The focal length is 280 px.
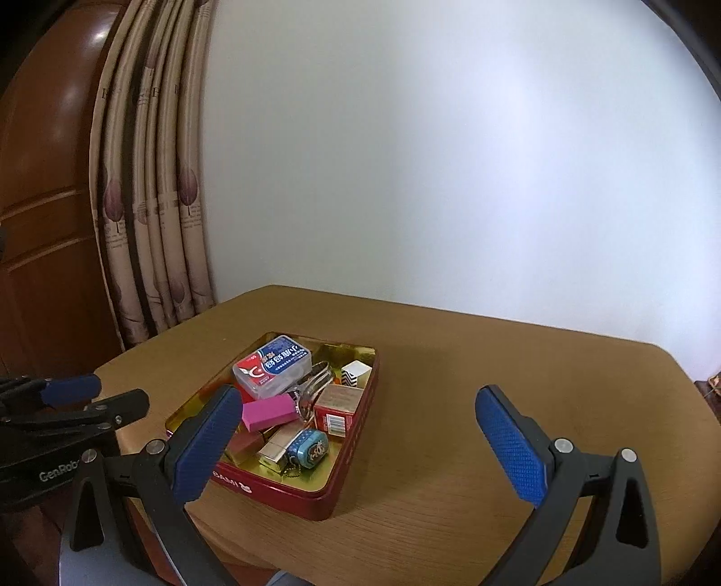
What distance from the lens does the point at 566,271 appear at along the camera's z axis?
0.493m

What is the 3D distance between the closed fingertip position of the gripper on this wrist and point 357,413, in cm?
16.4

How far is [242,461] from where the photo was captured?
0.783 ft

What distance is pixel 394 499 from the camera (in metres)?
0.219

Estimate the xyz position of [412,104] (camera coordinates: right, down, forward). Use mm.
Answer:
(128, -459, 505)

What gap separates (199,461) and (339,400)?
22.5 centimetres

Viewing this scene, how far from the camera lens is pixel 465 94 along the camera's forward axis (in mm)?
448

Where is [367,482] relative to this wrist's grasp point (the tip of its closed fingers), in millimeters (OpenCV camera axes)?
(10, 141, 111)

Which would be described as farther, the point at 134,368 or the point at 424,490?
the point at 134,368

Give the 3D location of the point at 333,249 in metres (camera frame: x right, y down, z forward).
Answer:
(-0.062, -0.148, 0.717)

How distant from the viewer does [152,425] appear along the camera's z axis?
0.901ft

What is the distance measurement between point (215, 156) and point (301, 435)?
3.066 ft

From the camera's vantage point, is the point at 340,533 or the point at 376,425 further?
the point at 376,425

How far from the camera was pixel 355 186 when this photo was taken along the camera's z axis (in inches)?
24.90

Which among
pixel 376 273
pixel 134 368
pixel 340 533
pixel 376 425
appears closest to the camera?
pixel 340 533

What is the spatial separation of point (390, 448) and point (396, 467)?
29 mm

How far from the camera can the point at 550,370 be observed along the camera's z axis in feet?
1.301

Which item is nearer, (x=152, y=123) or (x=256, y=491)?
(x=256, y=491)

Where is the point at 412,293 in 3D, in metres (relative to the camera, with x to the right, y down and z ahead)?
(0.136, -0.031, 0.670)

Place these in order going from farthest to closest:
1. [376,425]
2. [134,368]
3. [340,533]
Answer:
[134,368]
[376,425]
[340,533]

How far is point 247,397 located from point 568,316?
0.676 m

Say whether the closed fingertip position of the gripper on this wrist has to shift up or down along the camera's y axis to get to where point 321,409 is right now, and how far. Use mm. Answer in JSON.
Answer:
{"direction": "down", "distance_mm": 73}

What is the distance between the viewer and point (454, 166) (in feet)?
1.722

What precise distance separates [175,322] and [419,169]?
3.084 ft

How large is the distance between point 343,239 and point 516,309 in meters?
0.458

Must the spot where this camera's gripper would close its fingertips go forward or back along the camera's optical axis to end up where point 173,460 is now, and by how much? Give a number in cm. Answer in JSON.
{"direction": "back", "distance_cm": 7.1}

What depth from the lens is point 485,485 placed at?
222 millimetres
